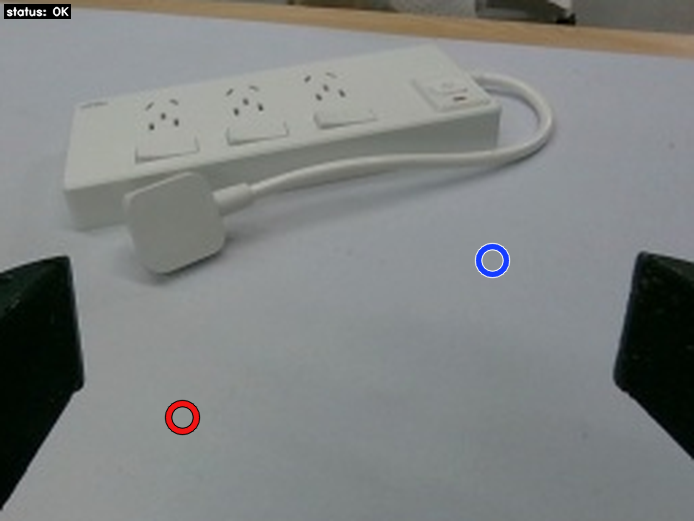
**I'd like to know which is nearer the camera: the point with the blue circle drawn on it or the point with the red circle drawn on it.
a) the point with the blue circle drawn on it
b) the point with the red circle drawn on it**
b)

